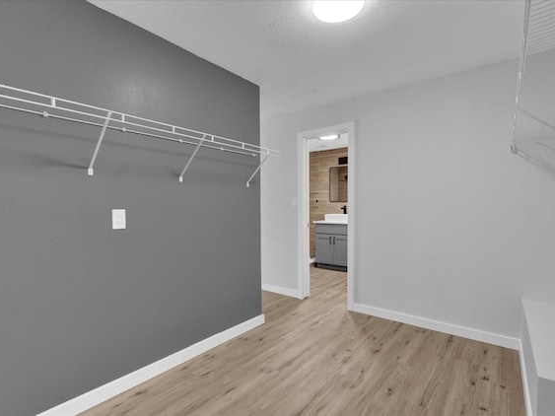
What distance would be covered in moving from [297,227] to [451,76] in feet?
7.29

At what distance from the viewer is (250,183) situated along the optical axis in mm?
2911

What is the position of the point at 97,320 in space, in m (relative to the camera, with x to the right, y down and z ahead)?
(-1.06, 0.67, 1.87)

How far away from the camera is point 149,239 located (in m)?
2.13

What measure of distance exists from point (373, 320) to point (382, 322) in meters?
0.10

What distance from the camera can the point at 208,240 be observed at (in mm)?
2532

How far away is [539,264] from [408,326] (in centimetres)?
119

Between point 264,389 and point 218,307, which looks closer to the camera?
point 264,389

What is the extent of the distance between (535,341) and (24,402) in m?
2.72

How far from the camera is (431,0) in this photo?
70.6 inches

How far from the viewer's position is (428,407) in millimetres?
1833

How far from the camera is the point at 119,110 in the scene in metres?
1.98

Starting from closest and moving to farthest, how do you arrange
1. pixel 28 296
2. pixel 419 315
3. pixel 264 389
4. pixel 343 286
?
pixel 28 296, pixel 264 389, pixel 419 315, pixel 343 286

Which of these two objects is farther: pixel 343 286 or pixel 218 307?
pixel 343 286

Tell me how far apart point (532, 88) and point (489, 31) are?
0.50 metres

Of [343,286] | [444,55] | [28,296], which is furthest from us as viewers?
[343,286]

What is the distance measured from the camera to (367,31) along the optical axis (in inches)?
83.1

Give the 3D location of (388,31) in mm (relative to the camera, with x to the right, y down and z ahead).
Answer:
(745, -1185, 2108)

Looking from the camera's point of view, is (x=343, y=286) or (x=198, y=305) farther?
(x=343, y=286)

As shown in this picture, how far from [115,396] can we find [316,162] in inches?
205

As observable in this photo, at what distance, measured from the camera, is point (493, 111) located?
260 cm

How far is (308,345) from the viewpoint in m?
2.63

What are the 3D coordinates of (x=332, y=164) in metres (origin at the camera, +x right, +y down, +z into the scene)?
(1.08, -0.86, 6.16)
